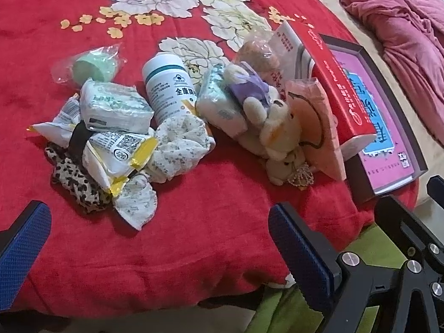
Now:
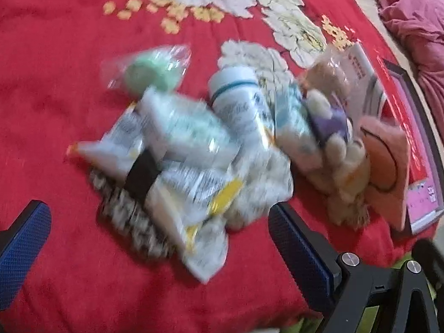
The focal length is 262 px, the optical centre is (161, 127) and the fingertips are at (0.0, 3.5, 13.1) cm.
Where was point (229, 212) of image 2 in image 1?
[149, 165]
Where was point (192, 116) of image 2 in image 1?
[116, 93]
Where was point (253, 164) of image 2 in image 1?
[170, 126]
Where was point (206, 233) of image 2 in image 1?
[132, 185]
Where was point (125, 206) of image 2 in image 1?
[68, 167]
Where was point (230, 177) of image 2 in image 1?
[147, 137]
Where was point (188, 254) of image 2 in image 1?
[117, 202]
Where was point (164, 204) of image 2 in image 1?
[92, 160]
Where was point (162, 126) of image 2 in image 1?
[88, 100]
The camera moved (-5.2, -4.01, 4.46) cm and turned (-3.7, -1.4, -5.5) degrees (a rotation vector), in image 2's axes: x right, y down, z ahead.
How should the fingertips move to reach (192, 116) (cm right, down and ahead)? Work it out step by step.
In image 1: (116, 93)
Lens distortion: small
Corrected for the turn = (116, 93) rotated by (3.7, 1.4, 5.5) degrees = (126, 72)
Parallax in x = 126 − 192 = -66 px
Pixels from centre = 126 − 161 = -35 px
Depth = (focal length × move right − pixels from centre × move ahead) / parallax = (262 × (-5.2) − (-35) × 4.46) / (-66) = (-1362.4 − (-156.1)) / (-66) = -1206.3 / (-66) = 18.3 cm
Right of the camera = (x − centre x) × depth / focal length = (192 − 161) × 18.3 / 262 = 2.2 cm
Down from the camera = (y − centre y) × depth / focal length = (116 − 127) × 18.3 / 262 = -0.8 cm
Offset = (right, down, depth) − fingertips = (2.2, -0.8, 18.3) − (0.0, 3.5, 13.1) = (2.2, -4.3, 5.2) cm
Is that point where the fingertips would close? no
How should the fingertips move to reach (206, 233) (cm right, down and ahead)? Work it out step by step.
In image 1: (132, 185)
Lens distortion: small
Corrected for the turn = (132, 185) rotated by (3.7, 1.4, 5.5) degrees = (134, 165)
Parallax in x = 134 − 206 = -72 px
Pixels from centre = 134 − 161 = -27 px
Depth = (focal length × move right − pixels from centre × move ahead) / parallax = (262 × (-5.2) − (-27) × 4.46) / (-72) = (-1362.4 − (-120.42)) / (-72) = -1241.98 / (-72) = 17.2 cm
Right of the camera ≈ 3.1 cm
Down from the camera ≈ 7.5 cm
Offset = (right, down, depth) − fingertips = (3.1, 7.5, 17.2) − (0.0, 3.5, 13.1) = (3.1, 4.0, 4.1) cm
Is that point where the fingertips would close? no
